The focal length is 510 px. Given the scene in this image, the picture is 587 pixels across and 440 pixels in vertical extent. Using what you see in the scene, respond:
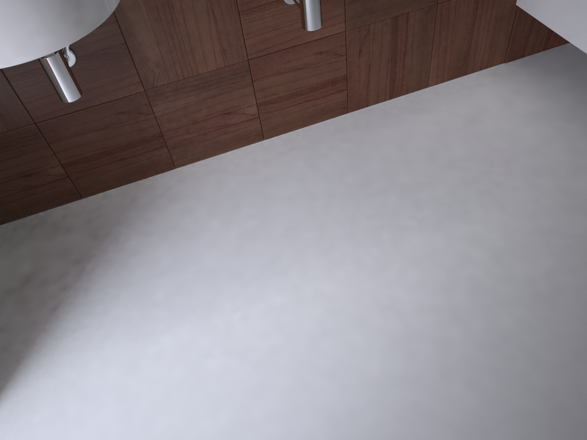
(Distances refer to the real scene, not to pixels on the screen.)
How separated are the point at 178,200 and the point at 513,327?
3.39 feet

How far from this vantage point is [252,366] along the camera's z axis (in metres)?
1.24

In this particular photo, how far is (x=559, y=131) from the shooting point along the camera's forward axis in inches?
64.4

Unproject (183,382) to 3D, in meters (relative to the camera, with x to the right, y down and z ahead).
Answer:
(-0.27, 0.39, 1.23)

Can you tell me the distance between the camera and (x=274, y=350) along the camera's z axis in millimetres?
1256

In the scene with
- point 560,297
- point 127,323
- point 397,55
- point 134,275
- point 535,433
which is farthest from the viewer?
point 397,55

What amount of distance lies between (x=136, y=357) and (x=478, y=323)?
33.7 inches

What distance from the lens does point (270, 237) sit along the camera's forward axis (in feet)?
4.87

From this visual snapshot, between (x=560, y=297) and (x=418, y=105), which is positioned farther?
(x=418, y=105)

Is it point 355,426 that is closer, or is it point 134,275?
point 355,426

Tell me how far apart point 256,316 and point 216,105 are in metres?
0.68

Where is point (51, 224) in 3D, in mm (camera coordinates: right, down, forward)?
(-768, 14, 1612)

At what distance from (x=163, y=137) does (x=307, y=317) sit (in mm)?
746

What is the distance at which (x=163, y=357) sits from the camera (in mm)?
1275

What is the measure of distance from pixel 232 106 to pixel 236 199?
0.30m

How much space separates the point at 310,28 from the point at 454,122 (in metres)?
0.67

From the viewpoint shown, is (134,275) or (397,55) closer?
(134,275)

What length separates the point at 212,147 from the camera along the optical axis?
1.70 m

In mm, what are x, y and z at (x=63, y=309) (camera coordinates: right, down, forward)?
(-634, 247, 1400)

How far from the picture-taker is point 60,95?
3.96 ft

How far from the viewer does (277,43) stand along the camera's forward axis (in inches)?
59.4

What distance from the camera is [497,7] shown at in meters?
1.70

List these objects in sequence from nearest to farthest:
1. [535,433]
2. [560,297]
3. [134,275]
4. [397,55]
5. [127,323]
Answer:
1. [535,433]
2. [560,297]
3. [127,323]
4. [134,275]
5. [397,55]
